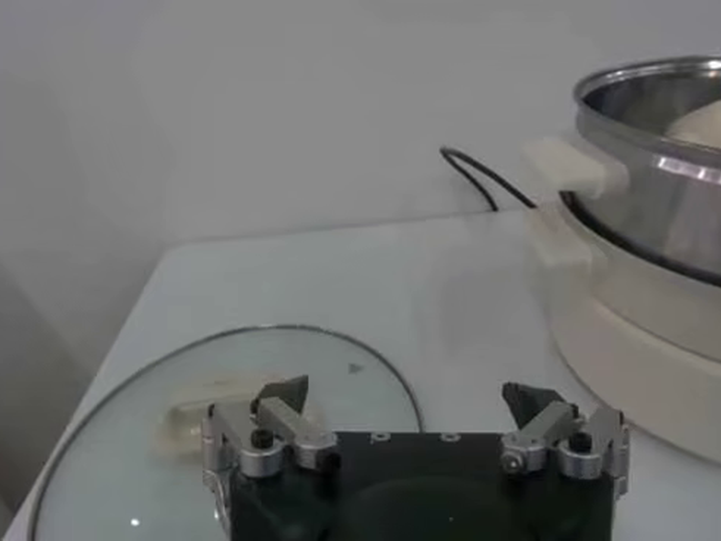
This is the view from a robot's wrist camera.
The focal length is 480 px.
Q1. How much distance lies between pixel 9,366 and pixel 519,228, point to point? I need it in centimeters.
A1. In the real scene, pixel 9,366 and pixel 519,228 are separated by 77.4 centimeters, point to point.

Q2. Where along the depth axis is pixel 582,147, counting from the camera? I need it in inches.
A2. Pixel 582,147 lies at roughly 12.7 inches from the camera.

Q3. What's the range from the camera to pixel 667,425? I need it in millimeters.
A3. Pixel 667,425 lies at roughly 334 millimeters from the camera.

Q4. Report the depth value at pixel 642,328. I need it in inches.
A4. The distance from the camera to pixel 642,328 is 12.8 inches.

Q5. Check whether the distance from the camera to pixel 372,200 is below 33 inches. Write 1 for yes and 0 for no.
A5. 1

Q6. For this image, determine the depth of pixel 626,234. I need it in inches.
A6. In this image, the depth of pixel 626,234 is roughly 12.1 inches.

